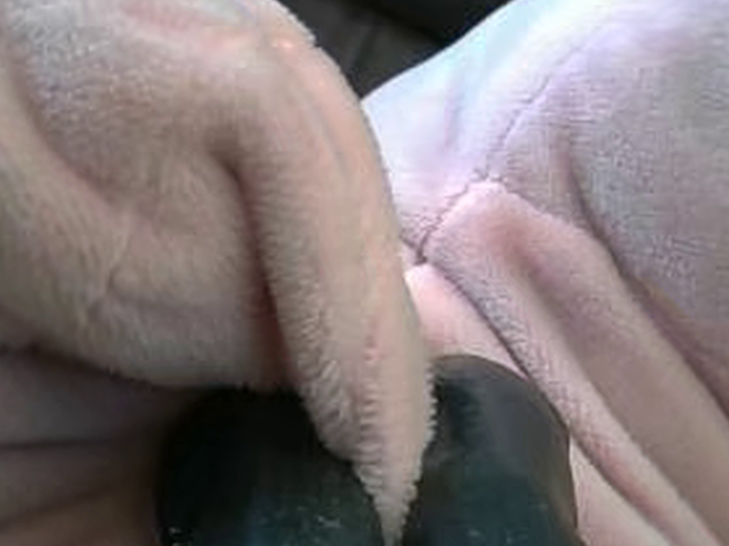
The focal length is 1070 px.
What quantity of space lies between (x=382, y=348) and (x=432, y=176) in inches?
2.24

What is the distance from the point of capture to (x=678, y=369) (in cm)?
12.2

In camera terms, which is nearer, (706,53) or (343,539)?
(343,539)

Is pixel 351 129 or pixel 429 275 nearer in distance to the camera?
pixel 351 129

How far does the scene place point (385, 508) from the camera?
0.230 feet

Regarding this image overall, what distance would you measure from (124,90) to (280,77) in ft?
0.035

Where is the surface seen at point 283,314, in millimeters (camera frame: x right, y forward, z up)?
(-6, 72, -3)

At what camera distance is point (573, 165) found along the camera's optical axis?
0.122m

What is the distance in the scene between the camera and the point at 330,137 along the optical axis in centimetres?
7.3

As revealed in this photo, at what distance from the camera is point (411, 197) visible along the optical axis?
0.127 metres

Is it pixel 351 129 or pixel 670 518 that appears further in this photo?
pixel 670 518

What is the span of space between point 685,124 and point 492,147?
0.021m

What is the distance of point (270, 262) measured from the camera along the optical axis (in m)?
0.072

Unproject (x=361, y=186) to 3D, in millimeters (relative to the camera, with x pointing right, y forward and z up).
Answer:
(0, 74, 6)

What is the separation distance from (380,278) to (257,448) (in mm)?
15

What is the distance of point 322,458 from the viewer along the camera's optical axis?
72mm

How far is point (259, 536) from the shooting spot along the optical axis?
0.064 meters

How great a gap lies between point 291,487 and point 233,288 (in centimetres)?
1.4

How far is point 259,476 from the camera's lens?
0.231 feet

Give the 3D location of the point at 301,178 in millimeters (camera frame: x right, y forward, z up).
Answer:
(-4, 70, 6)
